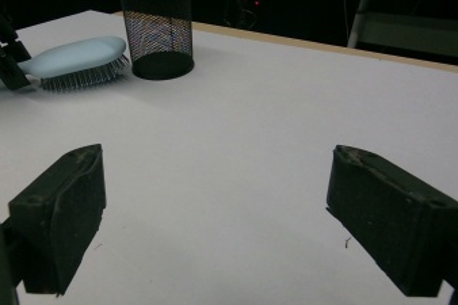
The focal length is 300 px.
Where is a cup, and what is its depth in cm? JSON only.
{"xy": [156, 0], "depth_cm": 30.7}
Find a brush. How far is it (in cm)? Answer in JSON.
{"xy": [80, 64], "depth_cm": 32.3}
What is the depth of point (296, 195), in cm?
20.5
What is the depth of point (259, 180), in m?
0.218
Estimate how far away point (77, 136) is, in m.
0.278
